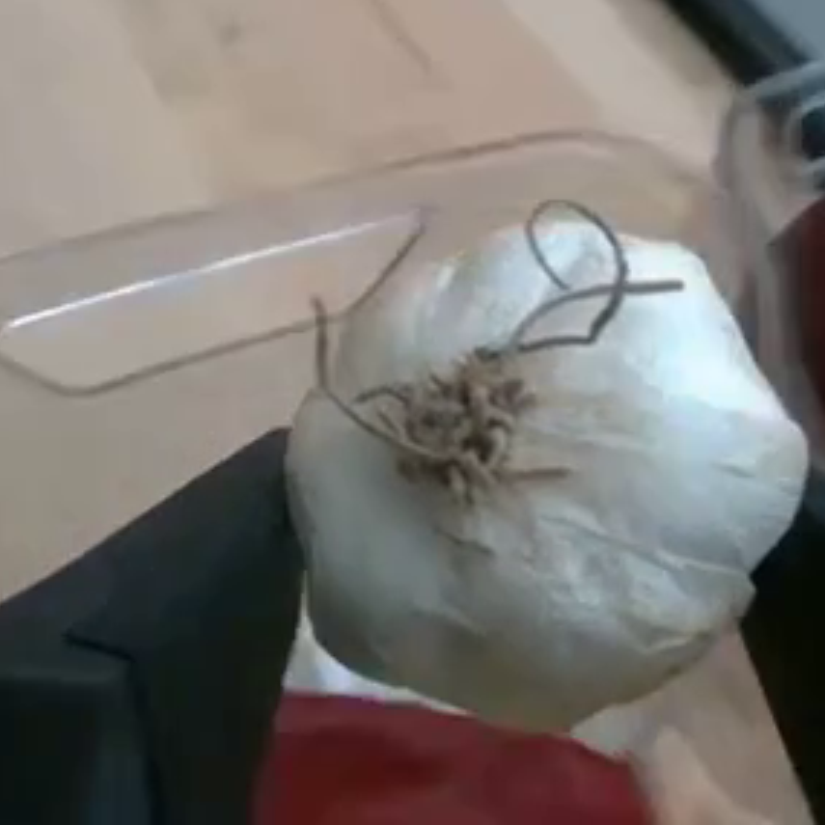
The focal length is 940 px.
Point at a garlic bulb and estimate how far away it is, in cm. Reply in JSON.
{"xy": [551, 444], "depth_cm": 8.6}
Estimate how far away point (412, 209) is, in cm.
29.3
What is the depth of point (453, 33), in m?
0.348
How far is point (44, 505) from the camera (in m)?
0.217
